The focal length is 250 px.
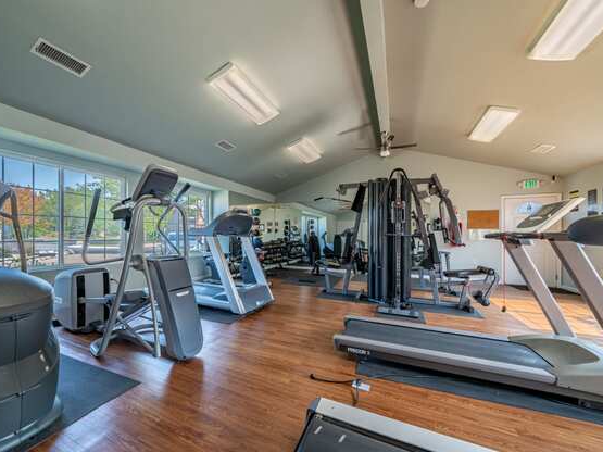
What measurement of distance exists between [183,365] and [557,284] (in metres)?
7.80

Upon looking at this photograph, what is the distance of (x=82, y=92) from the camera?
270 cm

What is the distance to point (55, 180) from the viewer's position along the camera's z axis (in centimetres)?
352

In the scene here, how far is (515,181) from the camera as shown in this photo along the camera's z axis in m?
6.33

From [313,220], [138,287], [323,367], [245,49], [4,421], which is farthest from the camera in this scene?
[313,220]

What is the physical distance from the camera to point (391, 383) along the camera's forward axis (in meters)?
2.04

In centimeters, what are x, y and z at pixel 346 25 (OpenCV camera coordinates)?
(49, -227, 291)

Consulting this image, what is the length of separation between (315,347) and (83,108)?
12.6 feet

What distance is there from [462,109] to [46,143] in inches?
239

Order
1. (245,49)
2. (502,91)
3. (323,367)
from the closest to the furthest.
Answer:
(323,367), (245,49), (502,91)

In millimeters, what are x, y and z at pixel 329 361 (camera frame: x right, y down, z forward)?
(244, 1235, 2332)

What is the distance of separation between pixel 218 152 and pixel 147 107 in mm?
1721

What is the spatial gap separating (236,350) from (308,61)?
353 cm

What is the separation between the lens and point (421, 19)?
8.87 ft

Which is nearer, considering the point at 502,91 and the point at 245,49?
the point at 245,49

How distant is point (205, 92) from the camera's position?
327 centimetres

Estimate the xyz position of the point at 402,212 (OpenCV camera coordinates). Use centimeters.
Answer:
(152, -20, 396)

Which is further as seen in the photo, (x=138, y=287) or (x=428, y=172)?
(x=428, y=172)

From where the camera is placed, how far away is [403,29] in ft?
9.62

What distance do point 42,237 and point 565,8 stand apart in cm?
615

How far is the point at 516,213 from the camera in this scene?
20.9 feet

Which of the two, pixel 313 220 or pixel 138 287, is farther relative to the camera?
pixel 313 220

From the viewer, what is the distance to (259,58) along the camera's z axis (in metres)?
2.95
